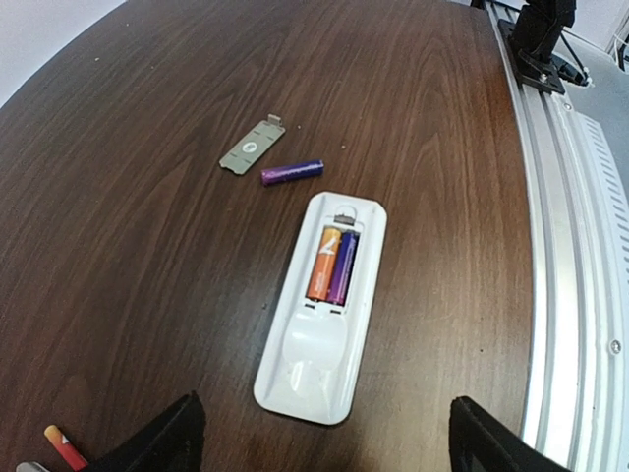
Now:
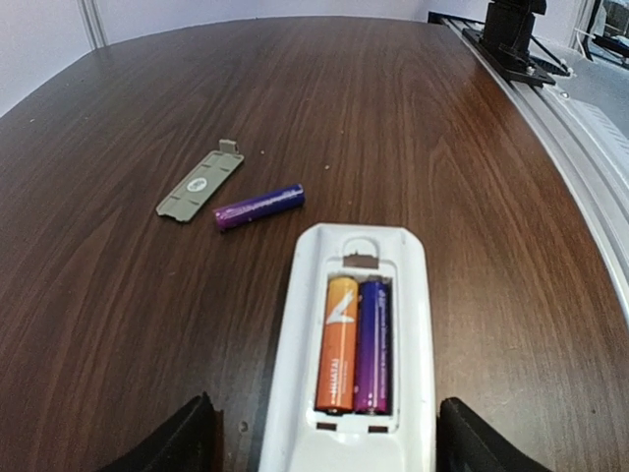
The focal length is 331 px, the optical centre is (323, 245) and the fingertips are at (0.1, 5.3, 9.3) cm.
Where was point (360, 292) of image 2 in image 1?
[341, 238]
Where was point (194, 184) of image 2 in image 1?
[247, 146]
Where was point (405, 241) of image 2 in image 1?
[374, 211]
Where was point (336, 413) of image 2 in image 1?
[316, 301]
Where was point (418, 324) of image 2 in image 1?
[369, 262]
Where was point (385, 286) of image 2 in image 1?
[356, 237]
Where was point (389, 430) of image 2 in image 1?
[341, 313]
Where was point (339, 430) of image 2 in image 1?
[315, 309]
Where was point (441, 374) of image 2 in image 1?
[383, 297]
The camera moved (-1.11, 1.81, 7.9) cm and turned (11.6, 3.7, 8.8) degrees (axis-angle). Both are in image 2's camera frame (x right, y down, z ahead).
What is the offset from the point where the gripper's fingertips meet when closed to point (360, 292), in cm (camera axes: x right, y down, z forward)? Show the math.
Match in image 1: (341, 238)
Lens distortion: small
With the camera's turn undone = (341, 238) rotated by (-11.6, -3.7, -8.8) degrees = (324, 304)
Disparity in x = 324 - 360 = -36 px
Pixels from centre = 324 - 323 = 1 px
Depth = (focal length · move right - pixels from centre · move ahead) / disparity = (331 · (-1.11) - 1 · 7.9) / (-36) = (-367.41 - 7.9) / (-36) = -375.31 / (-36) = 10.4 cm
Right of the camera = (x - centre x) · depth / focal length = (360 - 323) · 10.4 / 331 = 1.2 cm
Down from the camera = (y - centre y) · depth / focal length = (292 - 245) · 10.4 / 331 = 1.5 cm
Offset = (right, down, depth) - fingertips = (1.2, 1.5, 10.4) - (0.1, 5.3, 9.3) = (1.1, -3.8, 1.1) cm
Between the fingers? no
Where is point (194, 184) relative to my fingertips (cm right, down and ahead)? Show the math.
Match in image 1: (247, 146)
Lens distortion: small
With the camera's turn undone = (247, 146) rotated by (-11.6, -3.7, -8.8) degrees = (218, 228)
Disparity in y = 228 - 184 = 44 px
Pixels from centre = 228 - 245 = -17 px
Depth = (focal length · move down - pixels from centre · move ahead) / disparity = (331 · 1.81 - (-17) · 7.9) / 44 = (599.11 - (-134.3)) / 44 = 733.41 / 44 = 16.7 cm
Right of the camera ≈ -6.9 cm
Down from the camera ≈ -3.3 cm
Offset = (right, down, depth) - fingertips = (-6.9, -3.3, 16.7) - (0.1, 5.3, 9.3) = (-7.0, -8.6, 7.4) cm
Between the fingers? no
